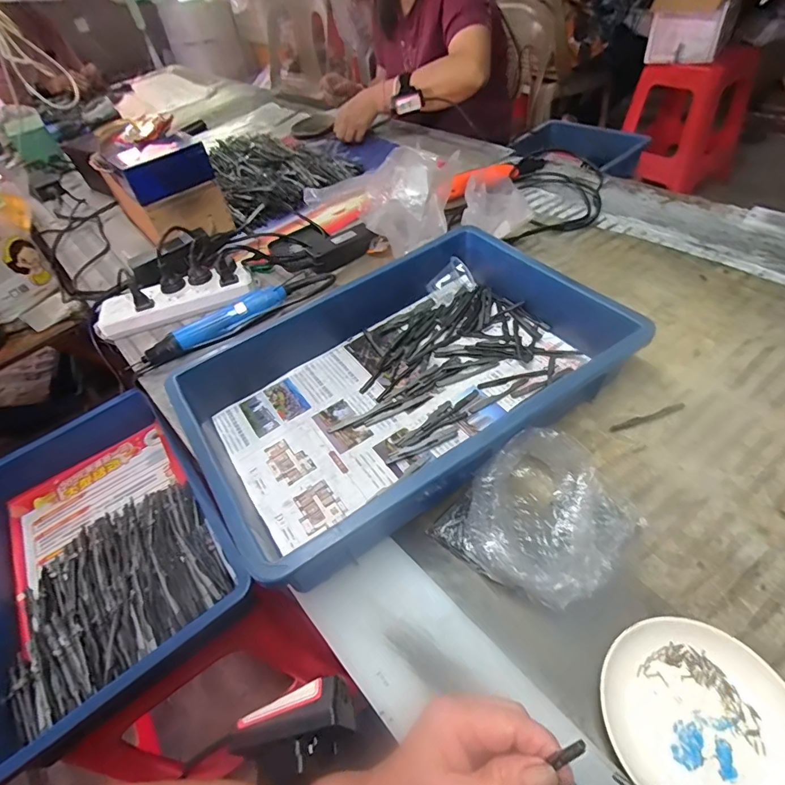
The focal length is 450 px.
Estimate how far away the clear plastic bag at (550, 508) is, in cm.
38.3
